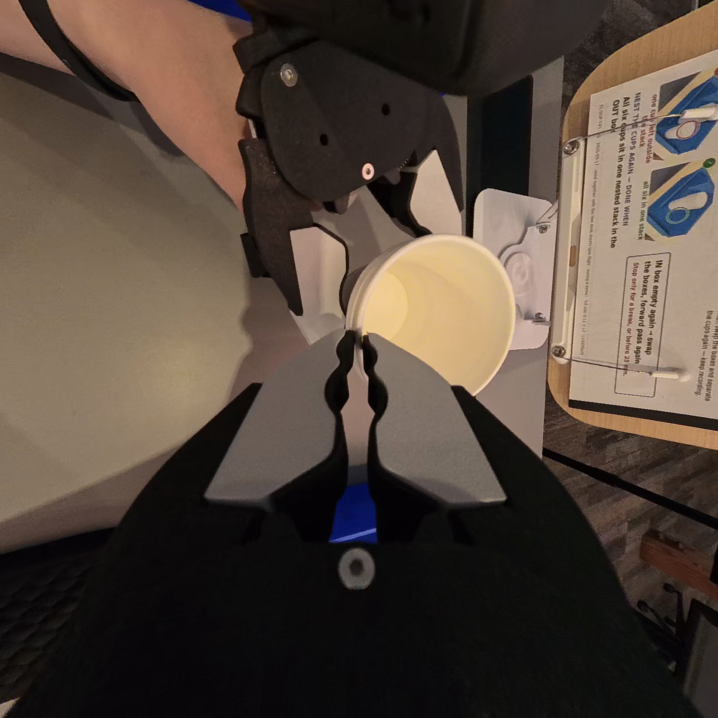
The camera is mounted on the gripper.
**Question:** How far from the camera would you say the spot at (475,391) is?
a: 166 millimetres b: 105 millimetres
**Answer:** a

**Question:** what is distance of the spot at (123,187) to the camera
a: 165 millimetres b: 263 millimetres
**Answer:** b

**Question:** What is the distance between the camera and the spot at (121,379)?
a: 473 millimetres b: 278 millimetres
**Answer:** b

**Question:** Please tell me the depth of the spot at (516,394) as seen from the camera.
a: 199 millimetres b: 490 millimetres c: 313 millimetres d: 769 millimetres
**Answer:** b

